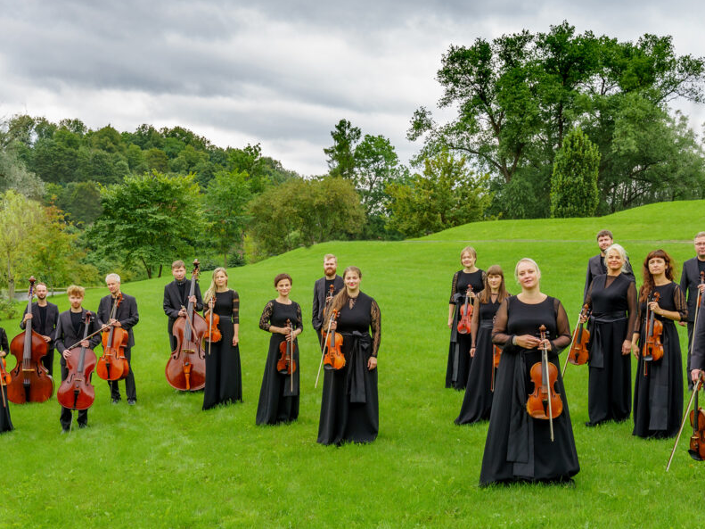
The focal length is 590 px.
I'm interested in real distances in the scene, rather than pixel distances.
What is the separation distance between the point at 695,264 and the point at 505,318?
157 inches

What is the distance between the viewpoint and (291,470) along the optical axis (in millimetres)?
7167

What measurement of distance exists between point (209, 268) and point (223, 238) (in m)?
4.02

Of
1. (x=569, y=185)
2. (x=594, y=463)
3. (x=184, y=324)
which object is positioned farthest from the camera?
(x=569, y=185)

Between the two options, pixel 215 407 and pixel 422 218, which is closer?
pixel 215 407

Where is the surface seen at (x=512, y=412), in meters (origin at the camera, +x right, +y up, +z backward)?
(1.67, -1.55, -6.06)

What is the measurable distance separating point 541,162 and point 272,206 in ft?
83.4

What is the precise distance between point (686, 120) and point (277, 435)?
5707 cm

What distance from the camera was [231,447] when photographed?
8286mm

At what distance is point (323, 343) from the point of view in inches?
339

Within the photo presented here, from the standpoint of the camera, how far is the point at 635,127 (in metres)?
47.8

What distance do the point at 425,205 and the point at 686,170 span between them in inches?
866

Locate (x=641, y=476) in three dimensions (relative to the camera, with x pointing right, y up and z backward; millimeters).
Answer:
(3147, -2312, -6277)

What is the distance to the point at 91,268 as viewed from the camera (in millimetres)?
47762

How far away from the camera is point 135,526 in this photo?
606 cm

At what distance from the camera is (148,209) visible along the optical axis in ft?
141

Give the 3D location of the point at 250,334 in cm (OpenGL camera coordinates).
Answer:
(-316, -220, -1827)

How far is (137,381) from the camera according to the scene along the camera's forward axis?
42.9ft

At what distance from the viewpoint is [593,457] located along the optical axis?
692cm

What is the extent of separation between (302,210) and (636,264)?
32601mm

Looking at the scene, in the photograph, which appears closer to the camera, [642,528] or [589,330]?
[642,528]

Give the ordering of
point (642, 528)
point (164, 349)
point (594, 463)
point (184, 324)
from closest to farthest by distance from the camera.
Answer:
1. point (642, 528)
2. point (594, 463)
3. point (184, 324)
4. point (164, 349)
